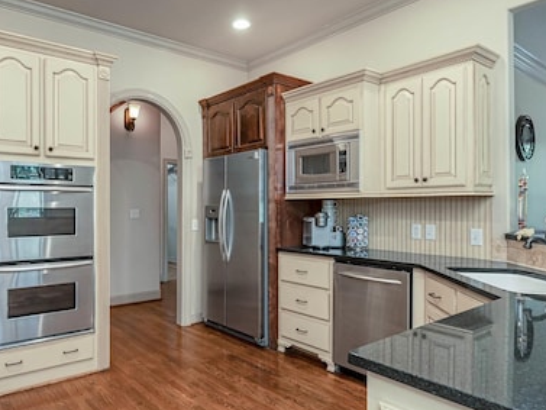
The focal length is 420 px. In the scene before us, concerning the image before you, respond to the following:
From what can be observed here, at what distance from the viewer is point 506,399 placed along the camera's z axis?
80 centimetres

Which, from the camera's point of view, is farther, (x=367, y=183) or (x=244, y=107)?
(x=244, y=107)

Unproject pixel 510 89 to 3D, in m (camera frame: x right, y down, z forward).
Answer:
(1.62, -0.79, 3.18)

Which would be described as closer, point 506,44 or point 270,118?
point 506,44

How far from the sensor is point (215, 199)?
14.1 ft

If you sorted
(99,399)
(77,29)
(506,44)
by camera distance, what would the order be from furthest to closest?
1. (77,29)
2. (506,44)
3. (99,399)

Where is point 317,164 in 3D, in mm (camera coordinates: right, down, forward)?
(364, -338, 3698)

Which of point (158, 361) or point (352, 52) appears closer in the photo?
point (158, 361)

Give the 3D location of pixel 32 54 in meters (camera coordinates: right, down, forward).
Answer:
(-1.66, -1.04, 2.82)

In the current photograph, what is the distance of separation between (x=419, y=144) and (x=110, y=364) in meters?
2.91

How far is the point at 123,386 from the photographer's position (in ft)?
9.32

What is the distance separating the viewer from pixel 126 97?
13.3 ft

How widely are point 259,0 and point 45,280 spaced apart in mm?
2794

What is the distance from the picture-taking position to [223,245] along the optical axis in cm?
413

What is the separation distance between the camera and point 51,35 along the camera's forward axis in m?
3.60

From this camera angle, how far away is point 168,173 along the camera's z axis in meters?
7.39

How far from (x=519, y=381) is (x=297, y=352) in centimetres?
301

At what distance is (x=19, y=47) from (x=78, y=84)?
0.43 meters

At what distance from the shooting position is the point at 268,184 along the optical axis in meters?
3.86

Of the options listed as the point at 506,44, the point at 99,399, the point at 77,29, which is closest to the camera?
the point at 99,399

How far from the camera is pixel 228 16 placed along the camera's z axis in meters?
3.90

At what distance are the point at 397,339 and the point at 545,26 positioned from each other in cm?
399

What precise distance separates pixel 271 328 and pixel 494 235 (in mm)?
1910
